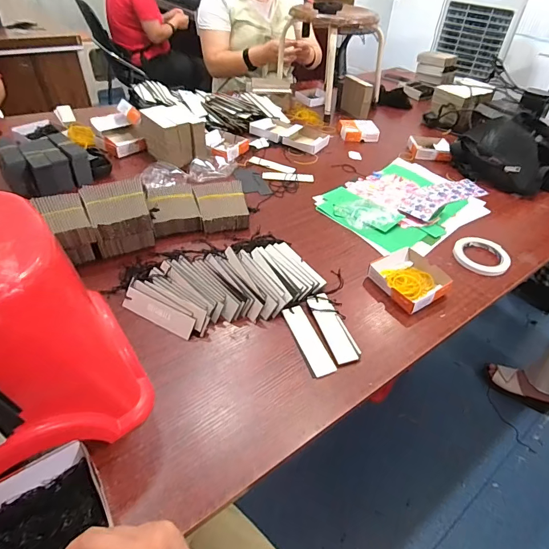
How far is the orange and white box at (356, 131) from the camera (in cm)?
116.4
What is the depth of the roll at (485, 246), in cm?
74.4
